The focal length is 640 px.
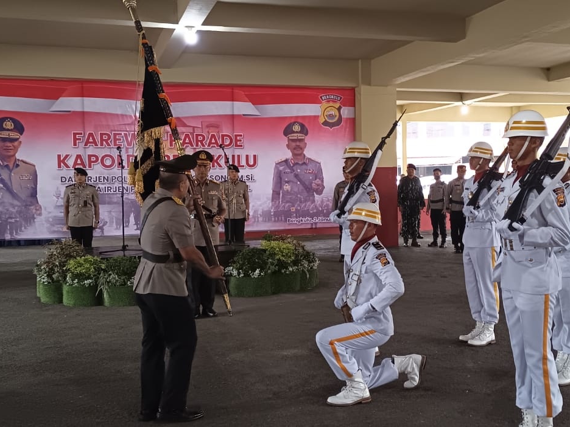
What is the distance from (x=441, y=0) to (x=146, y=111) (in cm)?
512

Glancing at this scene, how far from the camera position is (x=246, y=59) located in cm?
1358

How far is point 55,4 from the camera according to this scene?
8876mm

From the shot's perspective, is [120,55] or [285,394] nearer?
[285,394]

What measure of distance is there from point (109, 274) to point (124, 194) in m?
5.90

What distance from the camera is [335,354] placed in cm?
417

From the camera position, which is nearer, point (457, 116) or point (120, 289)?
point (120, 289)

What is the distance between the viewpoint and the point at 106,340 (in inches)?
251

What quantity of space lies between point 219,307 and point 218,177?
6.55m

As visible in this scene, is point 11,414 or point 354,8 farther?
point 354,8

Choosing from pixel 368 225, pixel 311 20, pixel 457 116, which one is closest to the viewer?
pixel 368 225

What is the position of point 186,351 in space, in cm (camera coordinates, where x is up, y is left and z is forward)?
(-87, 61, 406)

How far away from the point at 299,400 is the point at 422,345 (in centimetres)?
175

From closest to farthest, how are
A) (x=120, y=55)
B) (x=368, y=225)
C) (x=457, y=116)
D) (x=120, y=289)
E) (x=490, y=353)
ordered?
(x=368, y=225) → (x=490, y=353) → (x=120, y=289) → (x=120, y=55) → (x=457, y=116)

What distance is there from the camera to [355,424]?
156 inches

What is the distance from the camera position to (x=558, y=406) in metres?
3.41

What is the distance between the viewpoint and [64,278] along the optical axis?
8.31m

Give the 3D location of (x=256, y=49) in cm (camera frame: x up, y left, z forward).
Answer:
(330, 57, 1291)

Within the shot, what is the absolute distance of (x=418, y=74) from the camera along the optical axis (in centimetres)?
1267

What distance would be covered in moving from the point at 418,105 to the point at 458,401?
720 inches

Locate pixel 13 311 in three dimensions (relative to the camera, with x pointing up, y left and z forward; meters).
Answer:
(-1.19, 3.26, 7.96)

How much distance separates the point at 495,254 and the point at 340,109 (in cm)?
904

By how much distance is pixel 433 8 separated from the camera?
972 cm
